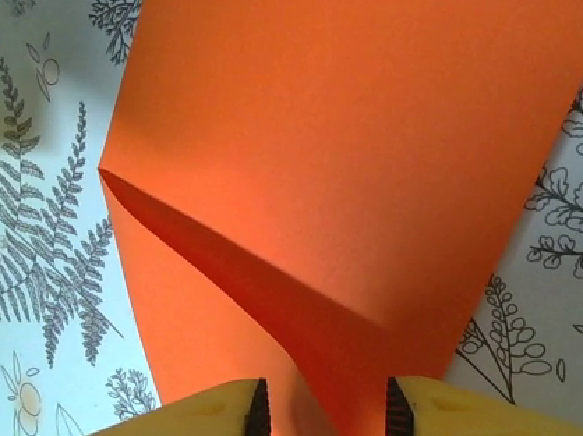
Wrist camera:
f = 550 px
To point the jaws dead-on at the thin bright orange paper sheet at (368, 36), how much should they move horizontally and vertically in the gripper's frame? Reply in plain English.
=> Move 8 mm to the right and 55 mm up.
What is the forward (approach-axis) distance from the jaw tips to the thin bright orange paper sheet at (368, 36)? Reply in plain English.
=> About 37 mm, forward only.
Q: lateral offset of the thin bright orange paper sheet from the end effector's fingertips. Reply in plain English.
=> From here, 8 mm to the right.
